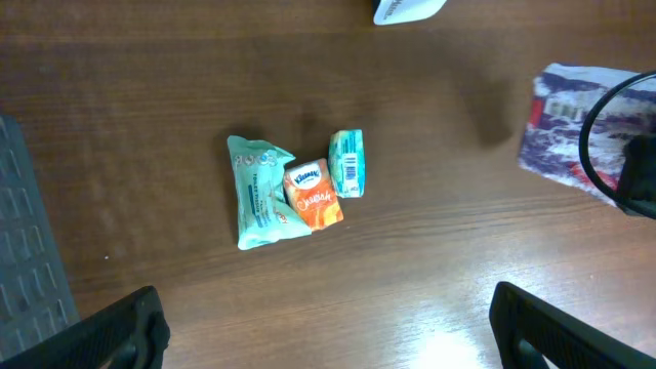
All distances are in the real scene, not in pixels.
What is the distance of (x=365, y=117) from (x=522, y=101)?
0.233 m

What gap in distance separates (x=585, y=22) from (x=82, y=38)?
0.659 meters

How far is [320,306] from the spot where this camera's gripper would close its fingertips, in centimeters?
33.9

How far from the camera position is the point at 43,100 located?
0.345 meters

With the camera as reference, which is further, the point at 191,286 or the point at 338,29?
the point at 338,29

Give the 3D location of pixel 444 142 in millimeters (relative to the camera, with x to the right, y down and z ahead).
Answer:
(153, -56, 441)

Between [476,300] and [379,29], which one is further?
[476,300]

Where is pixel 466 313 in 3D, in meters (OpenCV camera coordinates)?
(0.190, 0.177, 0.456)

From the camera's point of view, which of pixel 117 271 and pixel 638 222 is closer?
pixel 117 271

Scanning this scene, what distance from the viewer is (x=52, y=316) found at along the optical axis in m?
0.312

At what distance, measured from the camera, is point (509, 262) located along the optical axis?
0.468 metres

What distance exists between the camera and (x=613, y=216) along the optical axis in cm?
50.5

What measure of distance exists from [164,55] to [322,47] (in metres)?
0.181

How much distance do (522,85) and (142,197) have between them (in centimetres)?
51.1

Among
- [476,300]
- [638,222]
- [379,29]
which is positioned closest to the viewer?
[379,29]

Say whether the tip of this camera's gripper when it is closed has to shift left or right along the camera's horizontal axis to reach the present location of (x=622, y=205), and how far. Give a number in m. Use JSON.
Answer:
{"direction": "right", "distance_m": 0.234}

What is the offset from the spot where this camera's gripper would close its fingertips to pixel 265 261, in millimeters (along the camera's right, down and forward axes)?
(-75, 58, 302)

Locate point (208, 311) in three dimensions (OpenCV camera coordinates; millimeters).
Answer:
(-140, 146, 385)

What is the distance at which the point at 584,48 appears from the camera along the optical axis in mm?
484

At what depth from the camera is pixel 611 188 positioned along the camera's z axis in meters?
0.291

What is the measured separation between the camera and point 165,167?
371 mm

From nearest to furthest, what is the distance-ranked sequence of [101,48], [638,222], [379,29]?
[101,48]
[379,29]
[638,222]

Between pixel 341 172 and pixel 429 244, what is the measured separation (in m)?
0.168

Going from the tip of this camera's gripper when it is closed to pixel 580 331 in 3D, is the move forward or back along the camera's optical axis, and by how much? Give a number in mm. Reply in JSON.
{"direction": "back", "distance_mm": 30}

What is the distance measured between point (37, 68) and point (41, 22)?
4.8cm

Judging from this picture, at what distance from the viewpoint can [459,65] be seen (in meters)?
0.443

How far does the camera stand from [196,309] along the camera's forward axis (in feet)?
1.254
